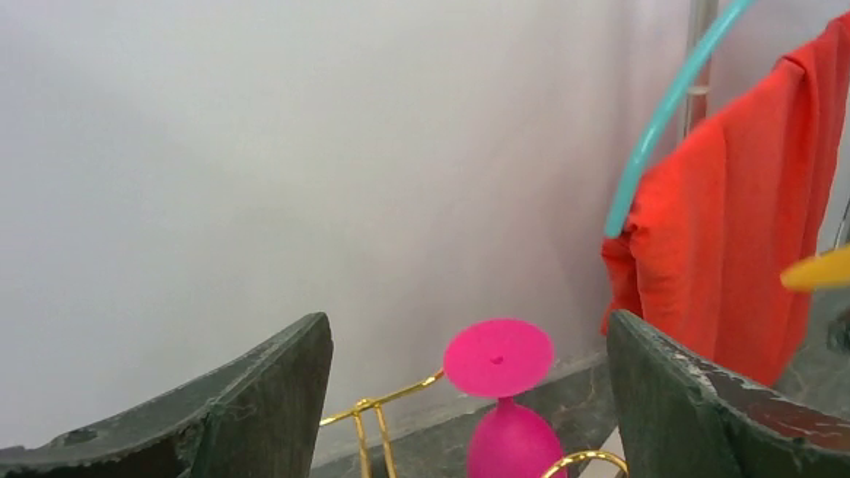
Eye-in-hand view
Q: How far past the fingertips, in the pointing direction, is the red cloth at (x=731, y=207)? Tell me briefly.
A: Something like 20.8 centimetres.
Q: Operator check: the red cloth left or right of TCP? Tell me briefly.
A: Right.
